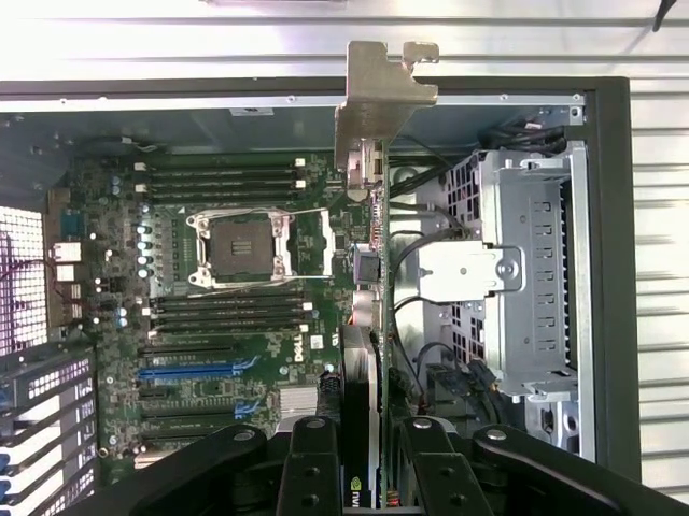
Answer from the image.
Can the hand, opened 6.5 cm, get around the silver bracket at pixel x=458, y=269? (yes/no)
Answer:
yes
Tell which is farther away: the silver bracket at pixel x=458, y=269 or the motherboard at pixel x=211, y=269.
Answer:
Of the silver bracket at pixel x=458, y=269 and the motherboard at pixel x=211, y=269, the one sitting further away is the motherboard.
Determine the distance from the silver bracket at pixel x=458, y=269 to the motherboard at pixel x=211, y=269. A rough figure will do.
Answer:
The distance from the silver bracket at pixel x=458, y=269 to the motherboard at pixel x=211, y=269 is 23 cm.
